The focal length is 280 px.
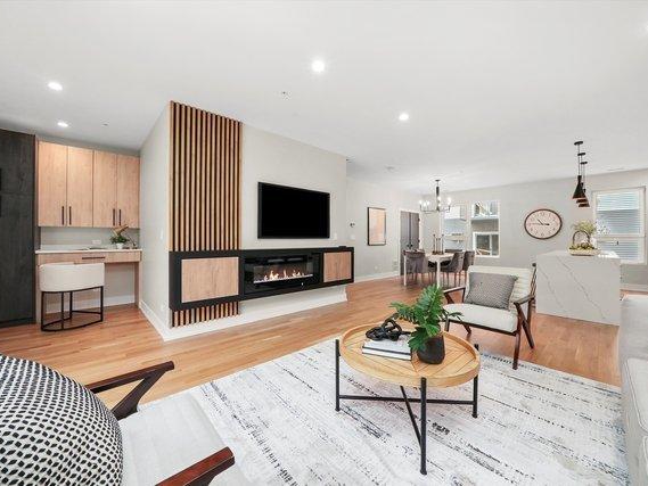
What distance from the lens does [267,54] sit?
7.63 feet

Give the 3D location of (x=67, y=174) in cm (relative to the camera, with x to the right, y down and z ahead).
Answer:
(-382, -102, 404)

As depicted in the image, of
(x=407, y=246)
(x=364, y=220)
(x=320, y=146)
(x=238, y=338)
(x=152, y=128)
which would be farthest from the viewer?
(x=407, y=246)

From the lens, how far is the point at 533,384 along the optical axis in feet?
7.41

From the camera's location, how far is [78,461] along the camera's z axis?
69 cm

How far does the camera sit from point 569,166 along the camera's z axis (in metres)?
5.93

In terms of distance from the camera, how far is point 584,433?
5.64ft

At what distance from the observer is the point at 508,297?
292 centimetres

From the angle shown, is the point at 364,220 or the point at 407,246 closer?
the point at 364,220

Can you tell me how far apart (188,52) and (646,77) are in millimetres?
4221

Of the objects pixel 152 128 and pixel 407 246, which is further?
pixel 407 246

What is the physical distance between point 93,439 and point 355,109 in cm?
353

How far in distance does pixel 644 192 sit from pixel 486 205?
10.1 ft

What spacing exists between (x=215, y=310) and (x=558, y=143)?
5.82 metres

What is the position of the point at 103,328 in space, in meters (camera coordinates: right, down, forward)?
(-2.83, 1.09, 3.47)

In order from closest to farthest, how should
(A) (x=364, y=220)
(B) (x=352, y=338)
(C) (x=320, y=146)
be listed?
(B) (x=352, y=338)
(C) (x=320, y=146)
(A) (x=364, y=220)

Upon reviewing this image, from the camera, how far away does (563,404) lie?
2.01 m

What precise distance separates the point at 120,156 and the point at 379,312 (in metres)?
4.91

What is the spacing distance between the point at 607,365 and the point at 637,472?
2.03 m

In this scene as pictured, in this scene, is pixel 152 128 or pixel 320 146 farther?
pixel 320 146

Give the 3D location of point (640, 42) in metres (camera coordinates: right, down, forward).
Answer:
(2.48, -1.57, 2.22)

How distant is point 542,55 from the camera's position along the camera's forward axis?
2379 millimetres

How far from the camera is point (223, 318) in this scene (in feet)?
11.8
